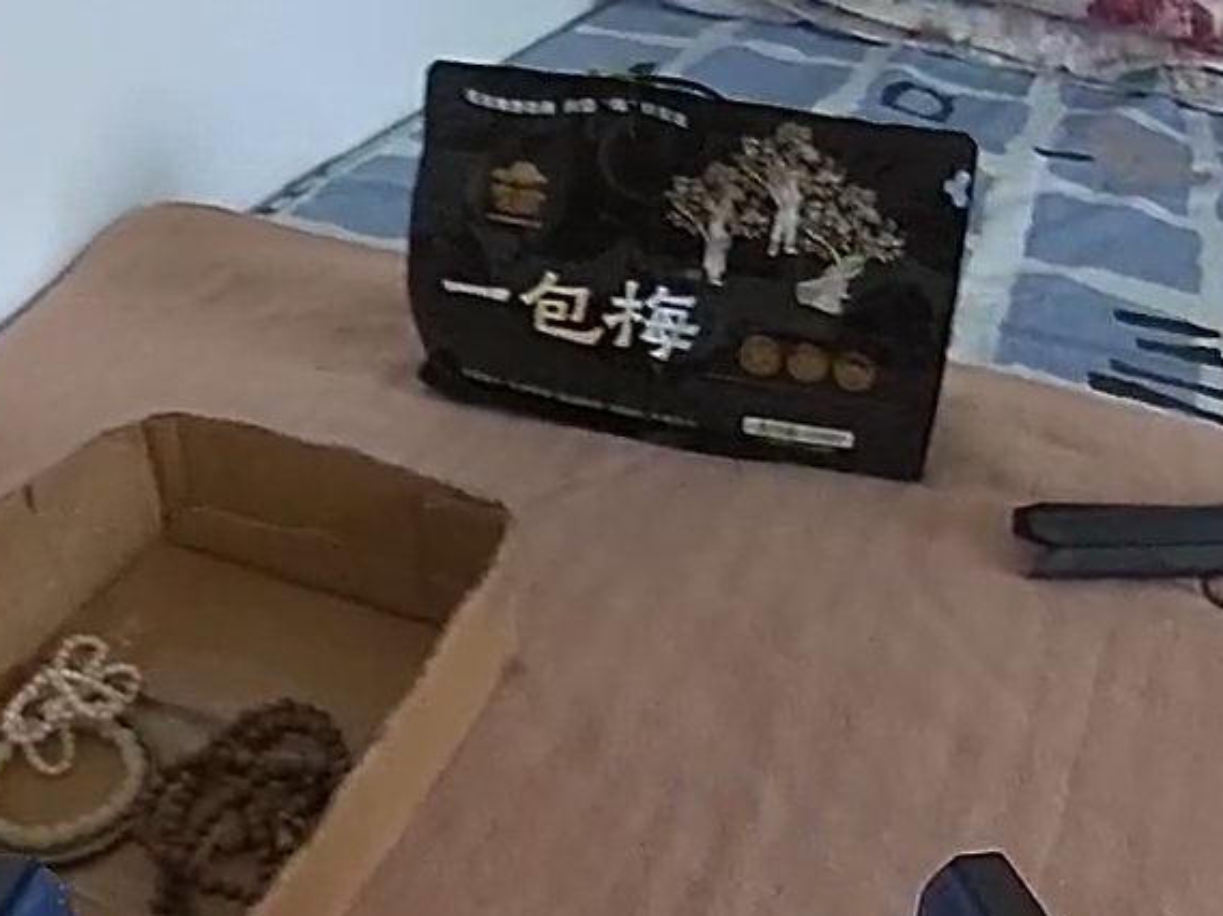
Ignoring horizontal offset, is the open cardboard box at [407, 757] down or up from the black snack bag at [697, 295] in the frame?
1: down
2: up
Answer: 1: down
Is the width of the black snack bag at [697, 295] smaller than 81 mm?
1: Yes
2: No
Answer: 2: No
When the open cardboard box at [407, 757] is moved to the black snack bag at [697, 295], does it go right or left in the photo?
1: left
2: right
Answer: 2: right
